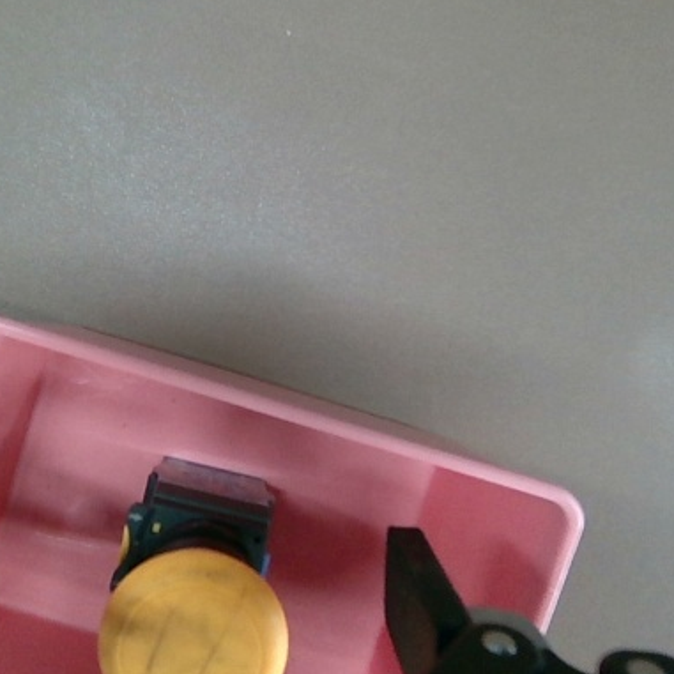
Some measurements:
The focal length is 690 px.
Query: Does moving the yellow button near [193, 627] to the image centre require decreasing its x-coordinate?
Result: no
Query: Does the left half of the photo contain more or less of the yellow button near [193, 627] than the right half?
Result: more
